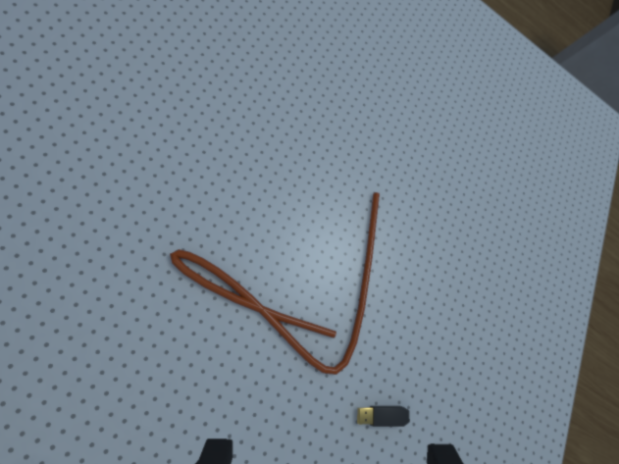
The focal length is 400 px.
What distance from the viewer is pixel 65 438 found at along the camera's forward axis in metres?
0.26

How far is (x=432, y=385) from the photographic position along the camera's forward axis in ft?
1.18

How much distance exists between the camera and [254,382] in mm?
308

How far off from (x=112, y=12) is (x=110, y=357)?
0.28 m

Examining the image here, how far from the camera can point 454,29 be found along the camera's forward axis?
48.5cm

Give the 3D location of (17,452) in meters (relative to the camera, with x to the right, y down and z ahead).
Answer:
(-0.181, 0.137, 0.249)

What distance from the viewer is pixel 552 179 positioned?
48.0 centimetres

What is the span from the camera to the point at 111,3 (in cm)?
34.2

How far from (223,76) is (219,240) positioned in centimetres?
15.2

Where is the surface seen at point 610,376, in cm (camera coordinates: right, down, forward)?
(94.4, 45.2, 125.9)

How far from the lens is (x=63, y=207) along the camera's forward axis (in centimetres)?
29.1

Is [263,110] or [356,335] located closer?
[356,335]

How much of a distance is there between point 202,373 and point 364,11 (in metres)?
0.40

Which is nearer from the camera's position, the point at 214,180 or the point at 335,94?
the point at 214,180

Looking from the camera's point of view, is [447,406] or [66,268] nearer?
[66,268]

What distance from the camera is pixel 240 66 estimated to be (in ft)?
1.22

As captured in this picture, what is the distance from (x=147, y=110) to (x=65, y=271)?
14.2cm
